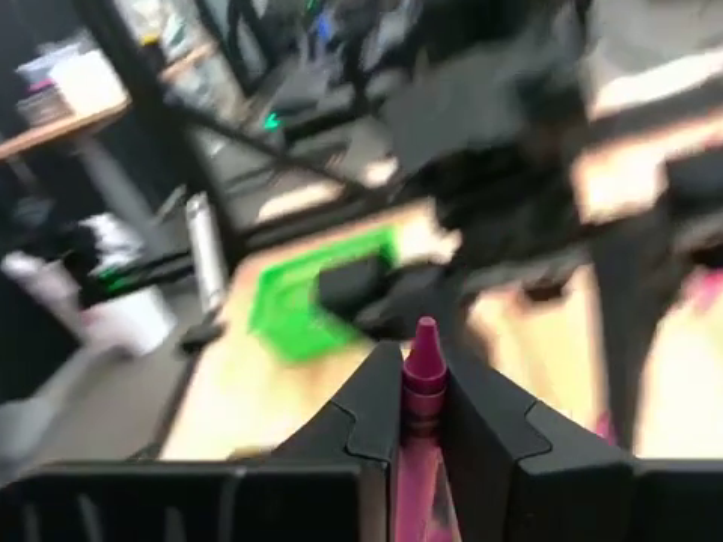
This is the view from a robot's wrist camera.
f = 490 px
(1) I want the one farther from the camera, the pink crayon @ (422, 375) or the spot at pixel (634, 247).
Solution: spot at pixel (634, 247)
(2) How far is the spot at pixel (634, 247) away from the pink crayon @ (422, 375)? Measure in centimetres. Leave out the unit.
Solution: 11.3
(3) camera to the spot at pixel (719, 437) distance pls
Measure in centimetres. Leave out the unit.
Solution: 28.1
(4) How far into the scene is the spot at pixel (544, 116), counting from the camera? Measure in centimetres. Leave out the unit.
Solution: 15.9
(5) Compare the depth of the spot at pixel (131, 170) and the spot at pixel (678, 362). Which is farther?
Solution: spot at pixel (131, 170)
